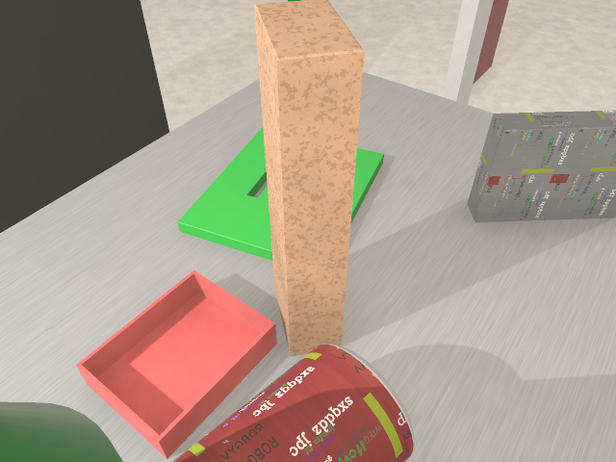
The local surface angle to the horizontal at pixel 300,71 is 90 deg.
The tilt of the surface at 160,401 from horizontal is 0 deg.
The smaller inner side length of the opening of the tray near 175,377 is 7 cm.
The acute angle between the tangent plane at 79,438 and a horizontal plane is 63 deg.
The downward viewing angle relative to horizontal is 44 deg.
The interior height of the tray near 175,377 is 2 cm.
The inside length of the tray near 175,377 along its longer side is 9 cm.
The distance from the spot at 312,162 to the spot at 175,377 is 18 cm.
